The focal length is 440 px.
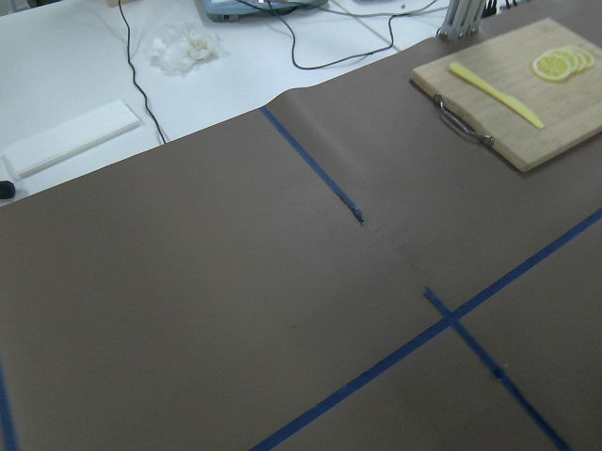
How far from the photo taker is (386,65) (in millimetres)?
718

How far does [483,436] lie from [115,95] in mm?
794

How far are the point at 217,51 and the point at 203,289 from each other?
0.624 meters

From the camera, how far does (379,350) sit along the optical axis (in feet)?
1.425

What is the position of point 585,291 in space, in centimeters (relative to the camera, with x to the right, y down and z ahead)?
(31.3, 7.0, 48.1)

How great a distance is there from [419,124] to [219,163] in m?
0.294

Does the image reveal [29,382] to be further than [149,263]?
No

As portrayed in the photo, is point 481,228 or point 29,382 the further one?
point 481,228

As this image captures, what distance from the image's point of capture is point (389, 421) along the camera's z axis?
39.6 cm

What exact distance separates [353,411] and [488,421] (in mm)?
124

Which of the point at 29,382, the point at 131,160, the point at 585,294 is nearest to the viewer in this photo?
the point at 29,382

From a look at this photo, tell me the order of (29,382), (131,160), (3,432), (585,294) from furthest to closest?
1. (131,160)
2. (585,294)
3. (29,382)
4. (3,432)

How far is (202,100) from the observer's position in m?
0.816

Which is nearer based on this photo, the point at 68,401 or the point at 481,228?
the point at 68,401

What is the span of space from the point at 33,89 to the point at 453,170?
76.8cm

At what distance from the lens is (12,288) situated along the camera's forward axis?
46.2 cm

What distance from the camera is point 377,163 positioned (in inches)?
23.15

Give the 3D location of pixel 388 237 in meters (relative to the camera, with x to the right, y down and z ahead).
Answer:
(0.102, 0.011, 0.517)

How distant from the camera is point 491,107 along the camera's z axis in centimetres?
63.5

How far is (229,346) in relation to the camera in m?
0.433

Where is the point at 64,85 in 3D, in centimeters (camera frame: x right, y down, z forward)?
(-45.1, -27.3, 83.1)

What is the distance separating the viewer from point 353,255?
0.501 m

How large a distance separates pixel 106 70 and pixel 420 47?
0.598m
